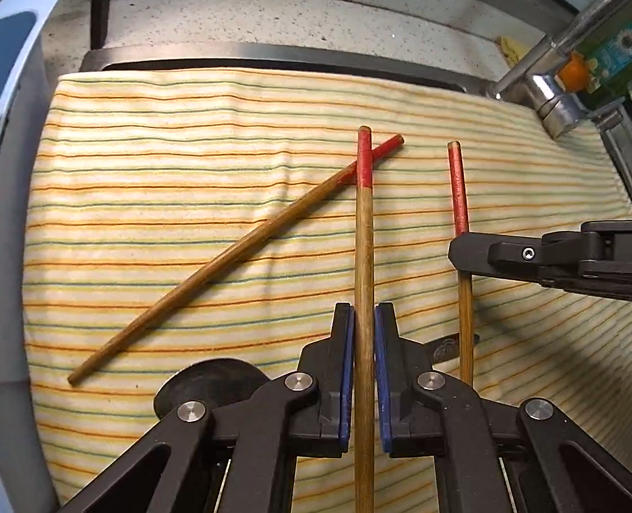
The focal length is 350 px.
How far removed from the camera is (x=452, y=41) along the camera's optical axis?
0.334 m

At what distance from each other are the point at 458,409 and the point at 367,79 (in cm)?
20.5

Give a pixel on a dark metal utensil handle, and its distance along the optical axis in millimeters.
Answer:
(447, 345), 172 millimeters

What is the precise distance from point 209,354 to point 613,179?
0.428 m

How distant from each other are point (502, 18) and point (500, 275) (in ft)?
1.332

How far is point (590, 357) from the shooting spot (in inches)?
7.64

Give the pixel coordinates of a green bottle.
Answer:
[620, 56]

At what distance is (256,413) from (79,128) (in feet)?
0.550

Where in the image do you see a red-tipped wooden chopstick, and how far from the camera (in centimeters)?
(365,243), 13.5 centimeters

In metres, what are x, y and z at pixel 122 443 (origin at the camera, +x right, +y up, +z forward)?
(-0.084, -0.079, 0.115)

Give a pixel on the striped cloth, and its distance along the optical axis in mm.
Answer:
(173,162), 158 mm

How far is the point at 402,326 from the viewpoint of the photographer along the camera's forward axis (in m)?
0.168

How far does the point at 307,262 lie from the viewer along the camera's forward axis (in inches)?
6.49

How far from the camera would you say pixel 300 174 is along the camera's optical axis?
0.577 feet

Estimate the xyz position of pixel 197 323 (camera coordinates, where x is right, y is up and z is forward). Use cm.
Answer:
(-5.1, -2.9, 14.3)

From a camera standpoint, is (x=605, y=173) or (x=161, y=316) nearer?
(x=161, y=316)

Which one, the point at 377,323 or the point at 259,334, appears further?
the point at 259,334

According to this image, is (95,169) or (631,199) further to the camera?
(631,199)

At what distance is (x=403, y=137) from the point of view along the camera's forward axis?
0.206 m

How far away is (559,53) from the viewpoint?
222mm

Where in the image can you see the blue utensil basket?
(18, 85)

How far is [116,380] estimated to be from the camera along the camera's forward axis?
4.87 inches
